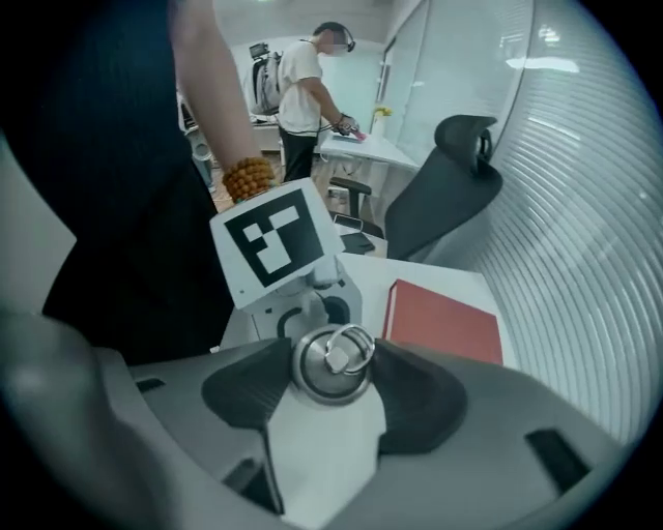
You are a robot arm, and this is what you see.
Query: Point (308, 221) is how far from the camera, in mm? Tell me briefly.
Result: The estimated depth of point (308, 221) from the camera is 103 mm.
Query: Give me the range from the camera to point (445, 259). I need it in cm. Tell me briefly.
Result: The distance from the camera to point (445, 259) is 56.7 cm.
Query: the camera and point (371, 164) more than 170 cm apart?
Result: no
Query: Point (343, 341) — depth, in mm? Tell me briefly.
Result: The range from the camera to point (343, 341) is 94 mm.
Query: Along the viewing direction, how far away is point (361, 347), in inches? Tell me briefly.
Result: Point (361, 347) lies at roughly 3.7 in from the camera.
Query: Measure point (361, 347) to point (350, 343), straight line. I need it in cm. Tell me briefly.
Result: A string stretched from point (361, 347) to point (350, 343) would measure 0.7 cm.
